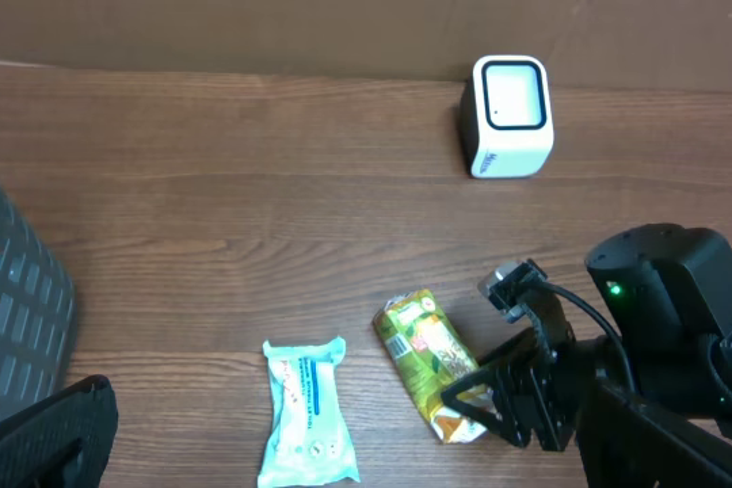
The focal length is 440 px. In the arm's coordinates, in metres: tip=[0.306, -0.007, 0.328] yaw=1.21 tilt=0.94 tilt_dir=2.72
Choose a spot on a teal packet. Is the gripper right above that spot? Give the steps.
Teal packet: pixel (308, 460)
Going straight down, the gripper lands at: (308, 454)
Offset right in the picture ≈ 0.000 m
Offset up in the picture ≈ -0.004 m
Picture right, in the arm's axes = (cos(yaw), sin(yaw)) = (cos(1.21), sin(1.21)) = (0.353, 0.936)
Picture up, in the arm's axes = (-sin(yaw), cos(yaw)) = (-0.936, 0.353)
Move = offset right × picture right + offset up × picture up = 0.000 × (0.353, 0.936) + (-0.004) × (-0.936, 0.353) = (0.004, -0.001) m
New position = tip + move = (0.306, -0.007) + (0.004, -0.001) = (0.310, -0.008) m
Distance to move = √(0.004² + (-0.001)²) = 0.004 m
Lined up (within 0.02 m)? 0.004 < 0.02, so yes
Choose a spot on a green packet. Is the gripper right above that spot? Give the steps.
Green packet: pixel (433, 358)
Going straight down, the gripper lands at: (308, 454)
Offset right in the picture ≈ 0.109 m
Offset up in the picture ≈ 0.080 m
Picture right, in the arm's axes = (cos(yaw), sin(yaw)) = (cos(1.21), sin(1.21)) = (0.353, 0.936)
Picture up, in the arm's axes = (-sin(yaw), cos(yaw)) = (-0.936, 0.353)
Move = offset right × picture right + offset up × picture up = 0.109 × (0.353, 0.936) + 0.080 × (-0.936, 0.353) = (-0.036, 0.130) m
New position = tip + move = (0.306, -0.007) + (-0.036, 0.130) = (0.270, 0.123) m
Distance to move = √((-0.036)² + 0.130²) = 0.135 m
Lined up (within 0.02 m)? 0.135 ≥ 0.02, so no
